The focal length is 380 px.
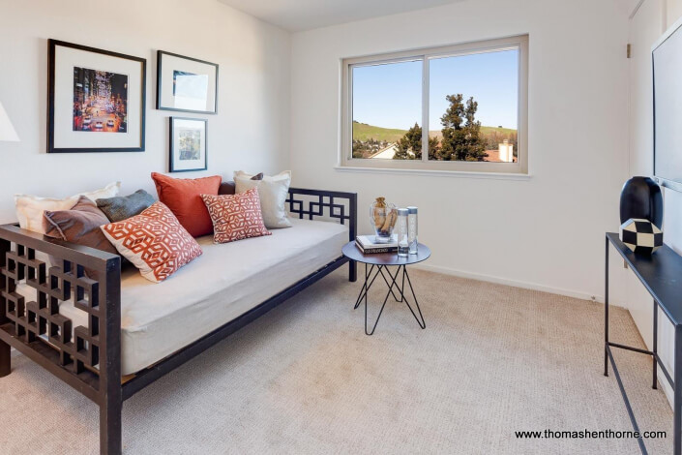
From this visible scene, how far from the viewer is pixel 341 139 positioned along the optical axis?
4.20 metres

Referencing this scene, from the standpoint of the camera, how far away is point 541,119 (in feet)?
10.1

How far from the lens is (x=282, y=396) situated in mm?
1835

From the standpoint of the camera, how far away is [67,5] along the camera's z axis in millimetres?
2312

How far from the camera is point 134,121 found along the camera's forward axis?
108 inches

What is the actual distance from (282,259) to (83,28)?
190 centimetres

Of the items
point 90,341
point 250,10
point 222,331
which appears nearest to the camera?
point 90,341

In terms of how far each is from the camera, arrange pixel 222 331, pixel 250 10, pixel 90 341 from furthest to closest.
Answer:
pixel 250 10 > pixel 222 331 > pixel 90 341

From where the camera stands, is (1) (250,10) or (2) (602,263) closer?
(2) (602,263)

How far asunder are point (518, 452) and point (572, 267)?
2.07 m

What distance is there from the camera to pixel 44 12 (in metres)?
2.21

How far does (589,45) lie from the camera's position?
2842 mm

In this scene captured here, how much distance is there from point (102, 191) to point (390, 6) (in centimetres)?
282

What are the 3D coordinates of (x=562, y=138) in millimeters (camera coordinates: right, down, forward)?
(1736, -694, 3014)

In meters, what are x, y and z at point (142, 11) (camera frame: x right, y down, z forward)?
(-1.41, -1.54, 2.73)

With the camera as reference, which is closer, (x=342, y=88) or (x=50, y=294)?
(x=50, y=294)

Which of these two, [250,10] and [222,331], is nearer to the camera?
[222,331]

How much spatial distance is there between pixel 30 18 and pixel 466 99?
10.6 ft

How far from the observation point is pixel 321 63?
4.13 meters

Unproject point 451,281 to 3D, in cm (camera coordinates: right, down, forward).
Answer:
(100, 49, 350)

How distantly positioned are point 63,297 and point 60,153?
4.10 feet

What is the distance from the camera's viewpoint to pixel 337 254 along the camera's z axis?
10.4 ft

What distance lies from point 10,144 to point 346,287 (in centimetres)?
243
